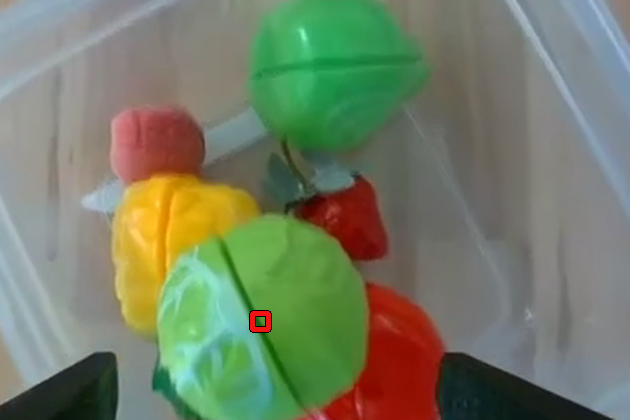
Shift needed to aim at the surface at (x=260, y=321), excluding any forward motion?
Left: 5 mm / up: 8 mm.

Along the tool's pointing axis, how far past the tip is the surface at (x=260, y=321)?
About 12 mm.

